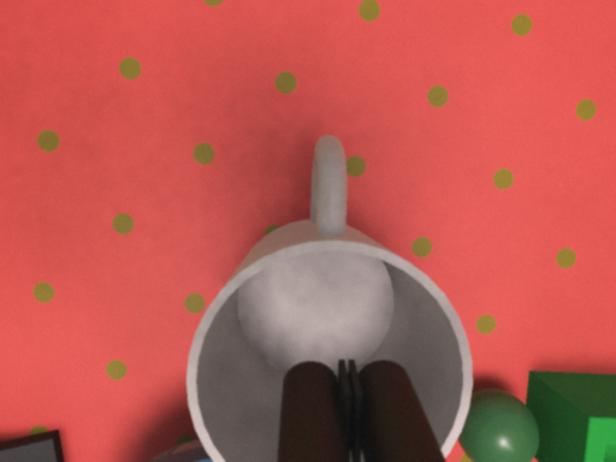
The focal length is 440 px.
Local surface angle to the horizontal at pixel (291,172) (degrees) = 0
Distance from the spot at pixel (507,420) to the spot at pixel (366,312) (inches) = 3.3
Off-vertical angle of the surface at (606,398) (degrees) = 0
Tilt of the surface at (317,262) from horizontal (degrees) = 0
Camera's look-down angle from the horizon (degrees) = 85
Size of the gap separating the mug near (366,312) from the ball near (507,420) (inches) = 1.8
